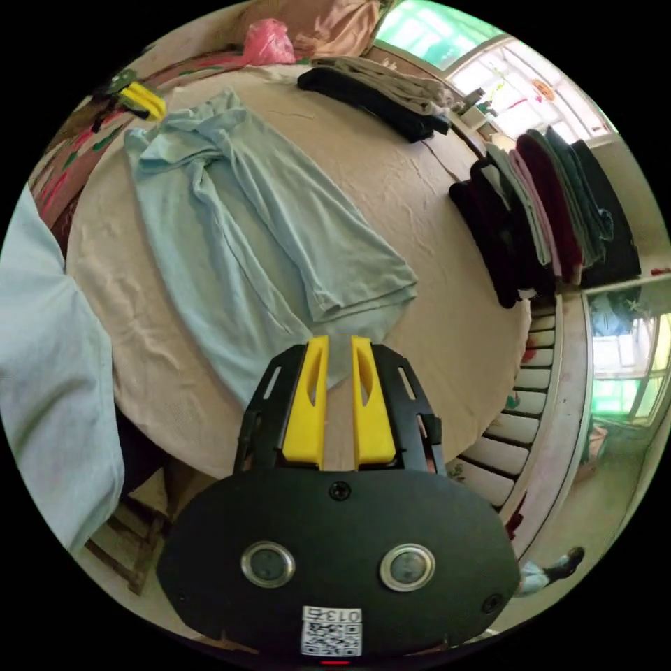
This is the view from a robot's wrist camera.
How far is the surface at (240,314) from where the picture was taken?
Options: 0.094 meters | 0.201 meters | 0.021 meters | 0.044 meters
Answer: 0.201 meters
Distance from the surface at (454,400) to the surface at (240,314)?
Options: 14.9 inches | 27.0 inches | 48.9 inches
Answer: 14.9 inches
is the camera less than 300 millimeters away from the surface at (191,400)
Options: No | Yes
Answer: Yes
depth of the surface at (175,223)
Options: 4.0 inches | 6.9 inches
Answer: 6.9 inches
